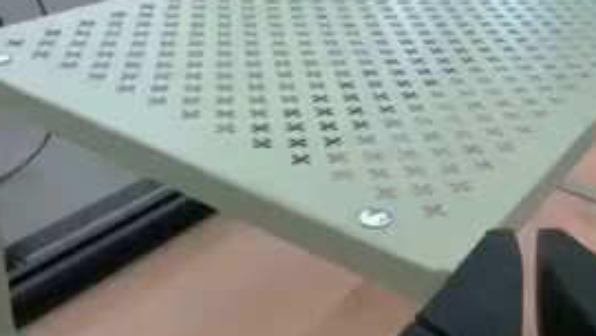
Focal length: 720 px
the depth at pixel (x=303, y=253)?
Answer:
About 42.4 centimetres from the camera.
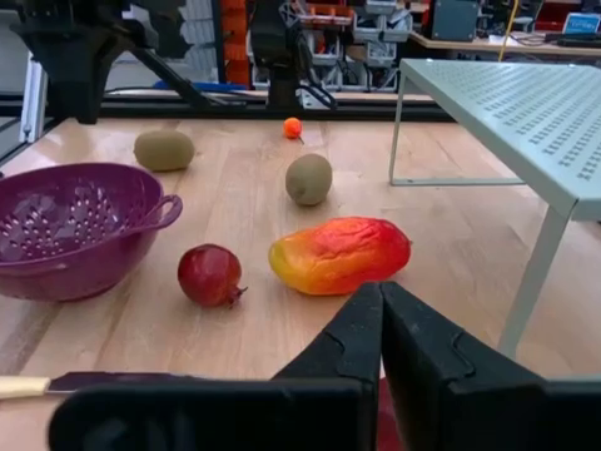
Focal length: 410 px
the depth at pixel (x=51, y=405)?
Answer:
About 26.4 centimetres from the camera.
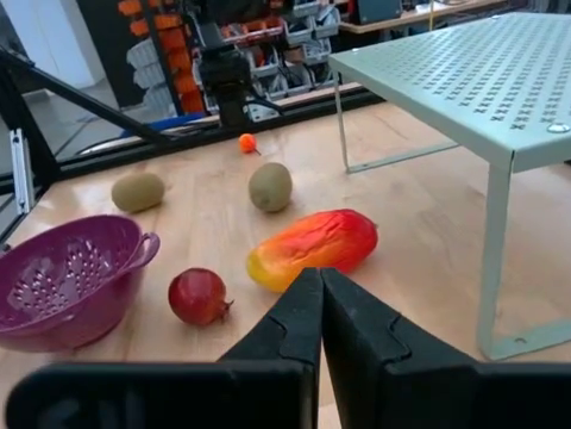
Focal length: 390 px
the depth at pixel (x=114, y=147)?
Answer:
About 75.3 centimetres from the camera.
